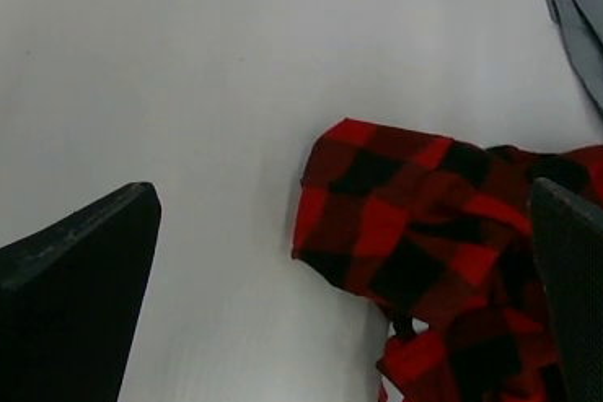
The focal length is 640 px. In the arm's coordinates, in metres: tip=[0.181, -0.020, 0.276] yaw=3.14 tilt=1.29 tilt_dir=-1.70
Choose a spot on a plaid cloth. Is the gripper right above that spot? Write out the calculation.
Plaid cloth: pixel (413, 220)
Where the gripper would land: (163, 305)
Offset right in the picture ≈ 0.117 m
Offset up in the picture ≈ 0.041 m
Picture right, in the arm's axes = (cos(yaw), sin(yaw)) = (cos(3.14), sin(3.14)) = (-1.000, 0.002)
Picture up, in the arm's axes = (-sin(yaw), cos(yaw)) = (-0.002, -1.000)
Move = offset right × picture right + offset up × picture up = 0.117 × (-1.000, 0.002) + 0.041 × (-0.002, -1.000) = (-0.117, -0.041) m
Target = tip + move = (0.181, -0.020) + (-0.117, -0.041) = (0.064, -0.061) m
Length of the move = √((-0.117)² + (-0.041)²) = 0.124 m
Lined up (within 0.02 m)? 0.124 ≥ 0.02, so no
